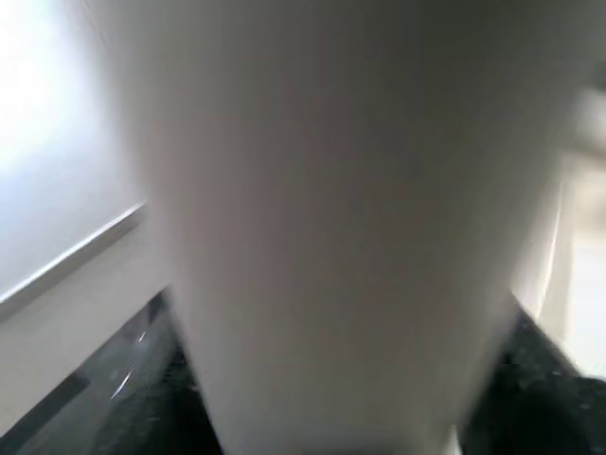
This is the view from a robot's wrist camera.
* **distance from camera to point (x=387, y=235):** 0.06 metres.
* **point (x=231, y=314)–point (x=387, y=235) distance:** 0.03 metres.
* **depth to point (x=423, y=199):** 0.07 metres.
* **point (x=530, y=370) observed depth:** 0.06 metres.
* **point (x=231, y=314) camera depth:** 0.06 metres.
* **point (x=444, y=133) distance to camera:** 0.06 metres.
